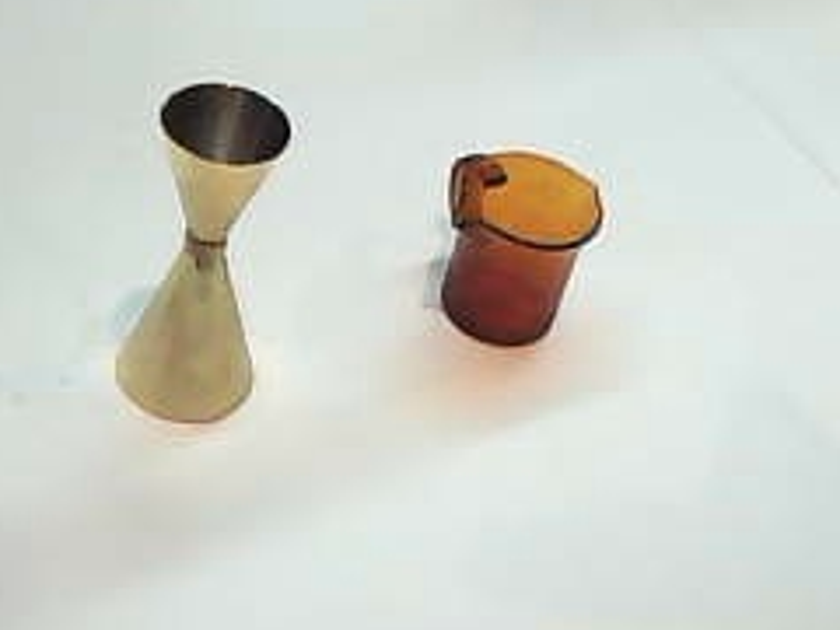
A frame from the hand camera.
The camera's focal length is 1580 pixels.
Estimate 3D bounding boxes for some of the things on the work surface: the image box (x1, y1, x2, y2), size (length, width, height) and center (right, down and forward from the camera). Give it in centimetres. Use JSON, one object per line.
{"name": "gold metal jigger", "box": [116, 84, 290, 424], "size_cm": [4.6, 4.1, 12.2], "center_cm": [-7.9, -1.7, 57.6]}
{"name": "amber glass cup", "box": [441, 150, 602, 346], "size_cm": [6.2, 5.7, 6.2], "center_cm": [3.6, -2.7, 66.1]}

